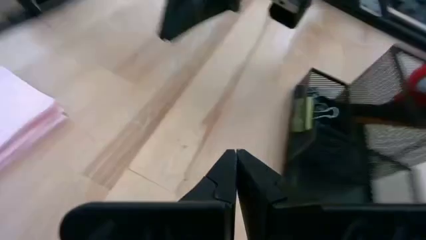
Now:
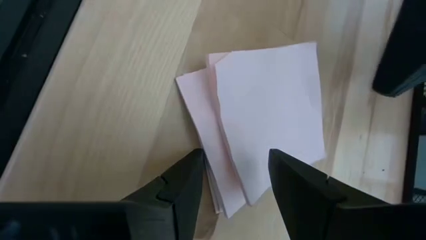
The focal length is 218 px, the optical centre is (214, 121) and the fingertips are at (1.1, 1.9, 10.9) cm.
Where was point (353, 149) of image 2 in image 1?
[169, 157]
